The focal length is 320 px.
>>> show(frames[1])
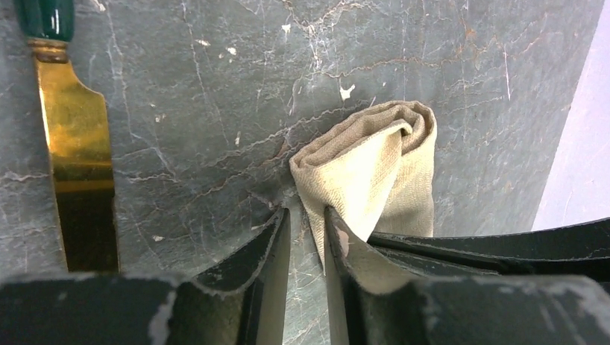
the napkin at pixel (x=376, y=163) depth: 147mm
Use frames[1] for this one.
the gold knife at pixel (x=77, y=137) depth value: 88mm
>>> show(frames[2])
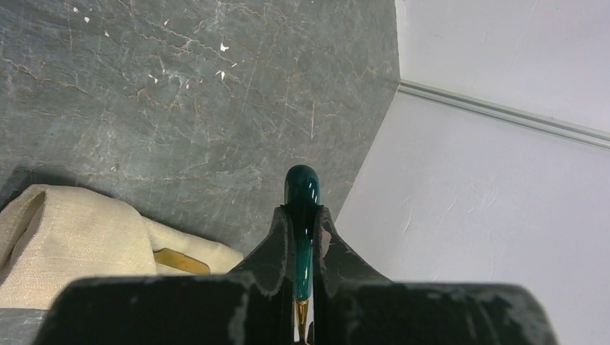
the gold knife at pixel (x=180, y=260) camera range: 326mm
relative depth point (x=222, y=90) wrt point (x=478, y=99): -508mm
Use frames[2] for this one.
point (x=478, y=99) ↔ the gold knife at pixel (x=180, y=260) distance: 811mm
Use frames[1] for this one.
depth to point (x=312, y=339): 197mm
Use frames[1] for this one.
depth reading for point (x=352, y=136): 153mm
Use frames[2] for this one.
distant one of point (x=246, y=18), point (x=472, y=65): point (x=472, y=65)
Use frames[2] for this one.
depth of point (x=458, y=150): 822mm
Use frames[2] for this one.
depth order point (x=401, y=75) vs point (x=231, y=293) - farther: point (x=401, y=75)
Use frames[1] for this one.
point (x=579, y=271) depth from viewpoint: 130mm
